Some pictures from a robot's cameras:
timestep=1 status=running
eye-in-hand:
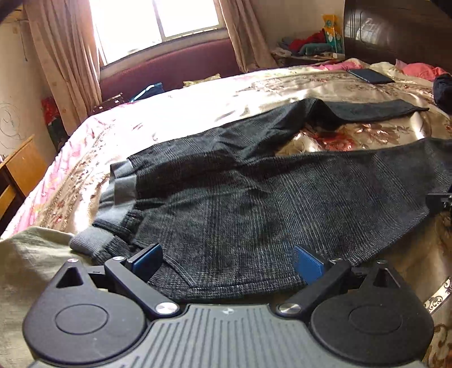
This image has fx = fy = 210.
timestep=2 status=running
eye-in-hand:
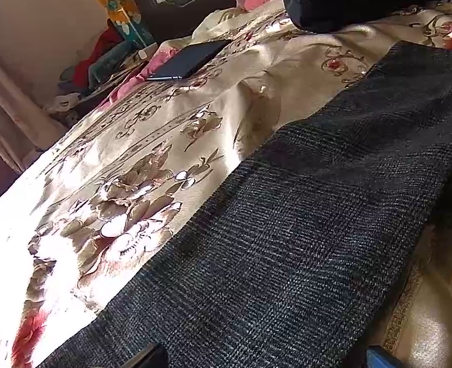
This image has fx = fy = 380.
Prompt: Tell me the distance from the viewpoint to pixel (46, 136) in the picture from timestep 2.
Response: Around 191 cm

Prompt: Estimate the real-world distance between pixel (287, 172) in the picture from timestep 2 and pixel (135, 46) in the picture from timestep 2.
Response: Around 169 cm

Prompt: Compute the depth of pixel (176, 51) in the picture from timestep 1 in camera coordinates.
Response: Around 168 cm

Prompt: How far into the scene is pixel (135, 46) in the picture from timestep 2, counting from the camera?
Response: Around 174 cm

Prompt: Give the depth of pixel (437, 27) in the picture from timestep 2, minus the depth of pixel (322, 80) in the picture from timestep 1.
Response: -23 cm

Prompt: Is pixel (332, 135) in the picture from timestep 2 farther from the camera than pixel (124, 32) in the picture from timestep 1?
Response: No

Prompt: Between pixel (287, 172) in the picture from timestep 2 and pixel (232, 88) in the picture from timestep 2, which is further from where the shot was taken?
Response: Pixel (232, 88) in the picture from timestep 2

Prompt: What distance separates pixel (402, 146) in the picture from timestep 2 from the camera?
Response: Around 25 cm

